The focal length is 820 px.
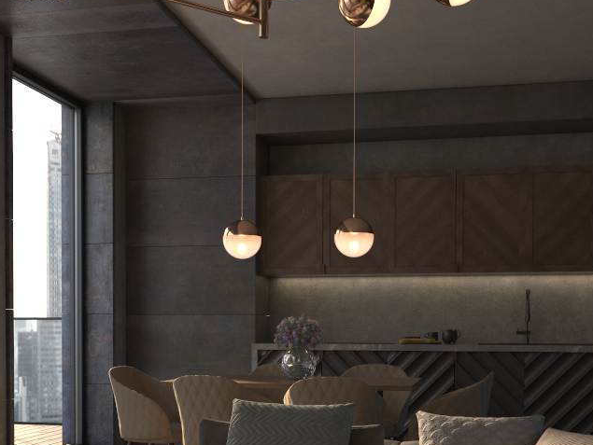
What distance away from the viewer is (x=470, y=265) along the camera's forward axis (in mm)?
6883

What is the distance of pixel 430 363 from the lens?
661cm

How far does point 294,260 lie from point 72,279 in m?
1.89

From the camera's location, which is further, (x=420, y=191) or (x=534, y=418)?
(x=420, y=191)

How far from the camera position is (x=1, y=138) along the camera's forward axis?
5.59 m

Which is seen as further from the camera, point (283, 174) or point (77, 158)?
point (283, 174)

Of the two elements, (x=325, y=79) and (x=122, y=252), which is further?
(x=122, y=252)

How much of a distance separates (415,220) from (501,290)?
99cm

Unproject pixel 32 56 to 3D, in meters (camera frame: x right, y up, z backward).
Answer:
(-1.87, 1.16, -6.12)

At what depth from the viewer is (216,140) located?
24.1ft

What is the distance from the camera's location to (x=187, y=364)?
23.5 feet

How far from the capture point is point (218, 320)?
7151mm

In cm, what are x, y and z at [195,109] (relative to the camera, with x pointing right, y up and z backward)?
(-88, 97, -743)

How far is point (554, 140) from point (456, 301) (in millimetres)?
1601

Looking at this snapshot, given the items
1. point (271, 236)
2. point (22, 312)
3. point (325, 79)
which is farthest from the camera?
point (271, 236)

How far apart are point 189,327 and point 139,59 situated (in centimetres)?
233

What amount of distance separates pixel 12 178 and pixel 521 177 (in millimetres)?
3946

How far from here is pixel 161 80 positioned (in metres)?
6.66

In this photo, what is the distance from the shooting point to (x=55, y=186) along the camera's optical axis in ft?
22.3

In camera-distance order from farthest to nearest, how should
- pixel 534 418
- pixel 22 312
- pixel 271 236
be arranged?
pixel 271 236, pixel 22 312, pixel 534 418

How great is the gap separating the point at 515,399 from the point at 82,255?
3798 mm

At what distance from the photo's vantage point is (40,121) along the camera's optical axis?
21.8 ft

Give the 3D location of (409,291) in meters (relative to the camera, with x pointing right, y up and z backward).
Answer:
(1.00, -0.61, -7.31)
